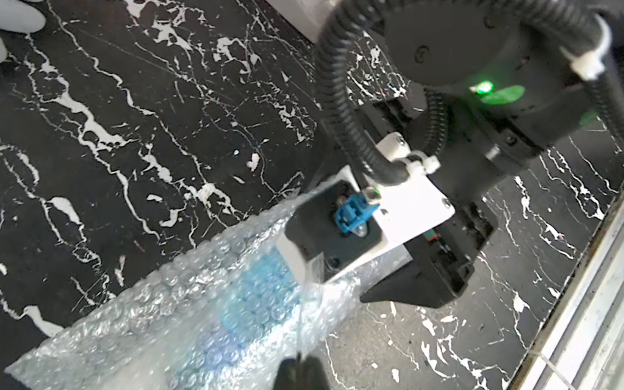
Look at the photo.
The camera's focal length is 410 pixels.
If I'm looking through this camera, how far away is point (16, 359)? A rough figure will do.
0.28 m
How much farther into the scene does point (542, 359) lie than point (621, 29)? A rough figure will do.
0.29 m
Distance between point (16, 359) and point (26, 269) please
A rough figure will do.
0.06 m
